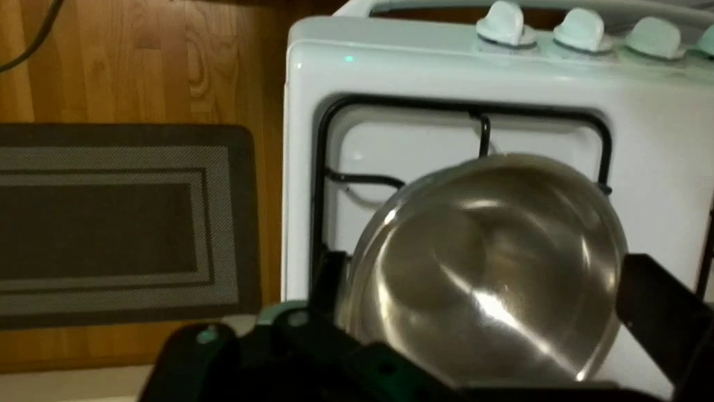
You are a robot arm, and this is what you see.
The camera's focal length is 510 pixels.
Please identify which of pixel [89, 251] and pixel [410, 384] is nearest the camera. Return JSON.

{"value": "pixel [410, 384]"}

Need depth of pixel [240, 120] from the camera. Answer in m. Return JSON.

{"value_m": 1.32}

From the viewpoint of this shot, is pixel [664, 114] under 0.8 m away? Return JSON.

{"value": true}

Is it the case that pixel [211, 256] is closer to the camera than pixel [394, 174]? Return JSON.

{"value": false}

From this vantage point, how far off is pixel [219, 218]? Answer in m. Return JSON.

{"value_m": 1.36}

Measure how far pixel [219, 218] and pixel [410, 384] are from each other. Answer in m. Return JSON.

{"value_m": 1.33}

